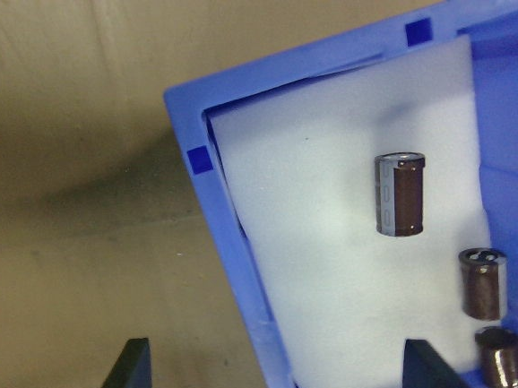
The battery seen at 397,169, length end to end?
I make the battery seen at 397,169 about 5.5 centimeters.

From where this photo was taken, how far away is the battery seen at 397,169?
It's about 26.1 centimeters away.

